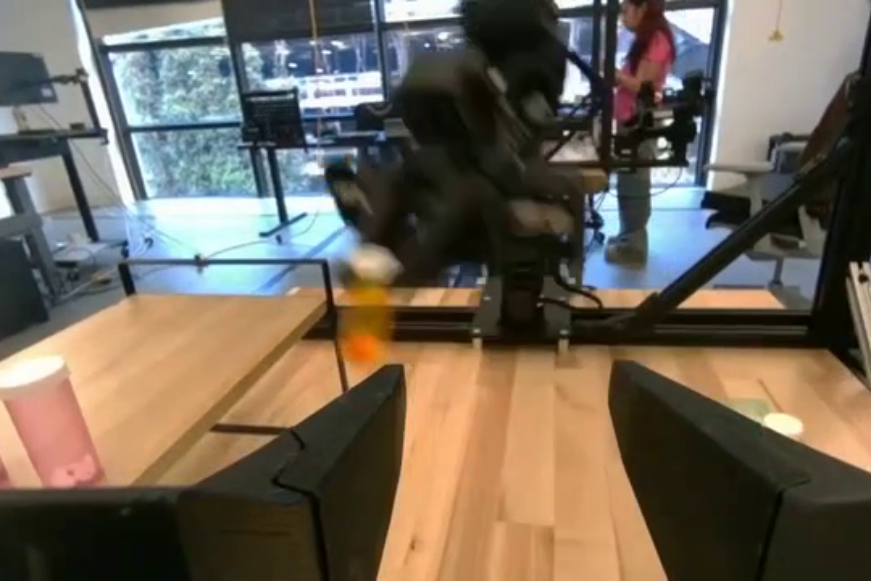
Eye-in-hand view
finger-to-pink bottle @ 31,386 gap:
228 mm
